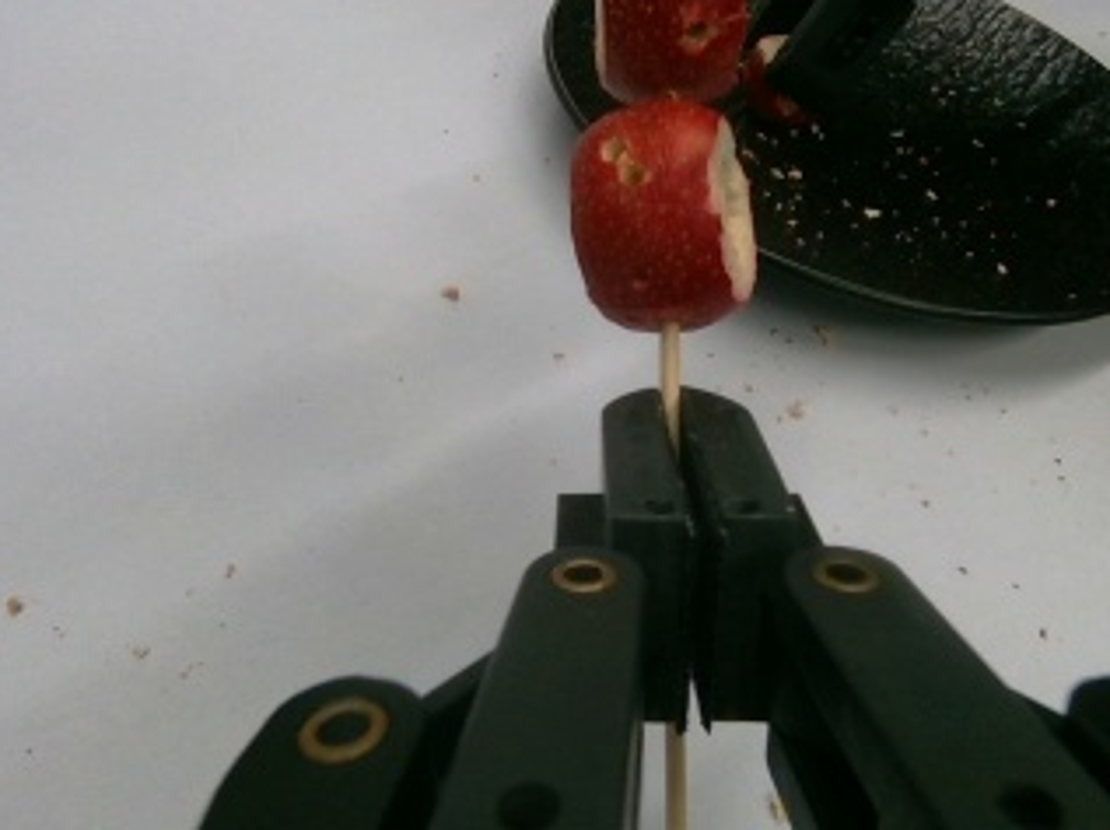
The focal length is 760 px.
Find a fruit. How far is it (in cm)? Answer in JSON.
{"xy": [660, 204], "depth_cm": 8.8}
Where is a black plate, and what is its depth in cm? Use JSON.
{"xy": [985, 201], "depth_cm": 23.3}
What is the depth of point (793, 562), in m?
0.073
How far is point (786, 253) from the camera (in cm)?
18.4
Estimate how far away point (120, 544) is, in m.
0.141
